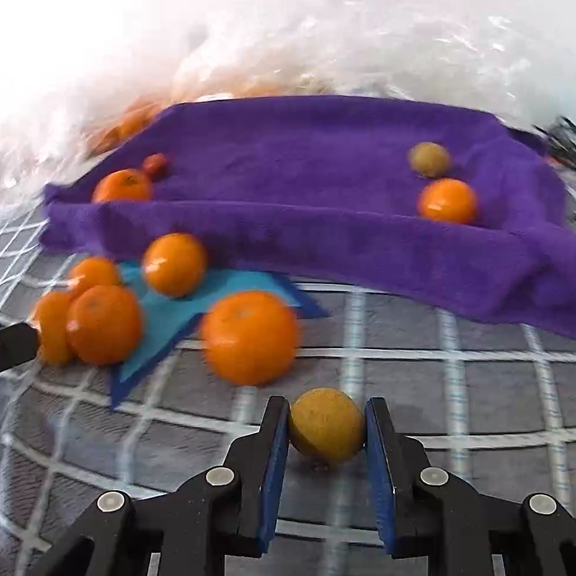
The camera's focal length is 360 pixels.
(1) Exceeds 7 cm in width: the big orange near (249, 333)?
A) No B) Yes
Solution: A
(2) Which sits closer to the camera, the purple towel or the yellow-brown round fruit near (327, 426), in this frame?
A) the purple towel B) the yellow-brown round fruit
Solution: B
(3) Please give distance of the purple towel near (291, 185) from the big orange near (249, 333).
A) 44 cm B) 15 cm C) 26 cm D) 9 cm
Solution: B
